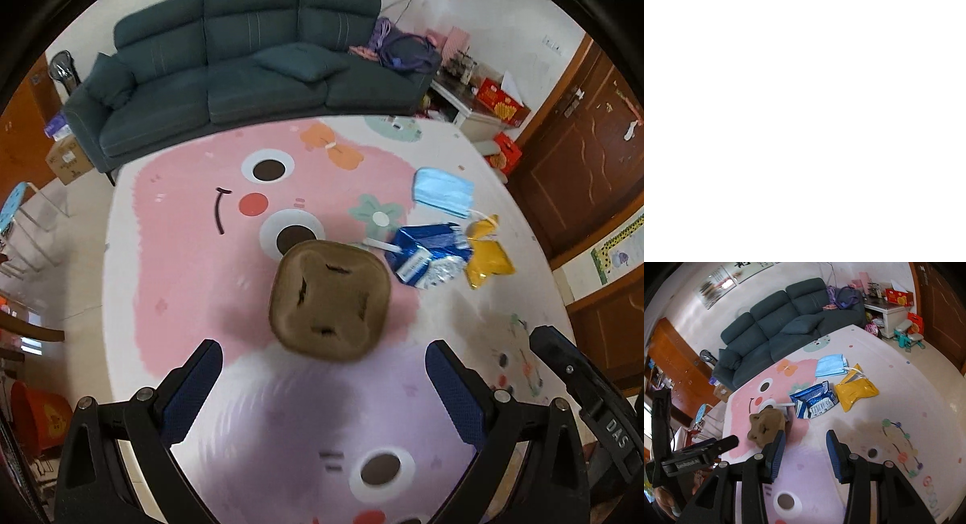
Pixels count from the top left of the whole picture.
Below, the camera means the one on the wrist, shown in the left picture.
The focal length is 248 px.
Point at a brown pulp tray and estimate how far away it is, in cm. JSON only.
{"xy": [330, 297], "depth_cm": 17.5}
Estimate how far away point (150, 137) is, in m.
0.797
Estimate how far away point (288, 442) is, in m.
0.177
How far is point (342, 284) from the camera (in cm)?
17.7
